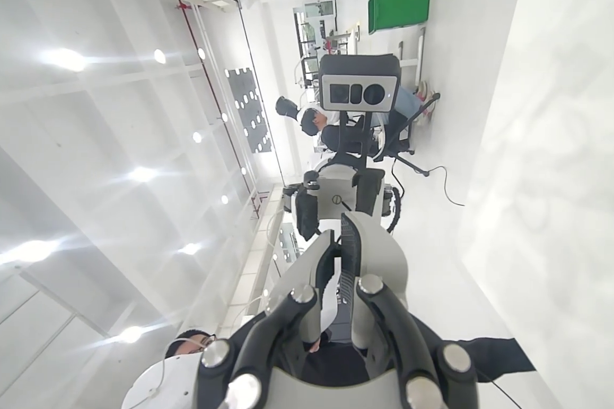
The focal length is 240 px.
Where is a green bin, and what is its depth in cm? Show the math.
Position in the image: (397, 10)
Edges: (368, 13), (428, 11)
Size in the image = sqrt((428 - 368)^2 + (13 - 11)^2) = 60 px
Actual size: about 49.0 cm
Distance = focal length * actual size / size in the image = 240 * 49.0 / 60 = 196.0 cm
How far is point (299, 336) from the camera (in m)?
0.082
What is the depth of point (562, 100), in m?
0.239
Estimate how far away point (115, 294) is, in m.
3.744
